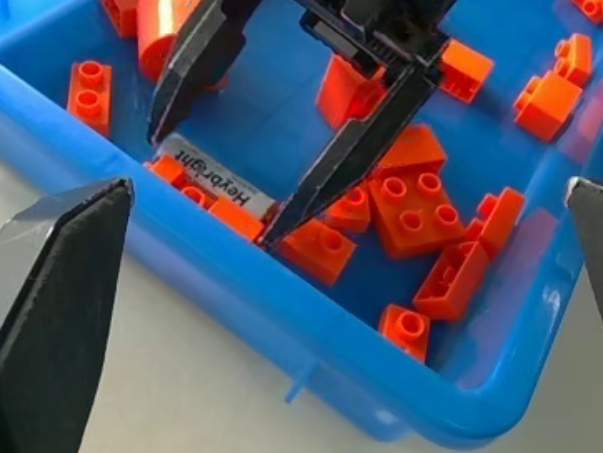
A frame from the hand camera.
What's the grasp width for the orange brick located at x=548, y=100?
2.2 cm.
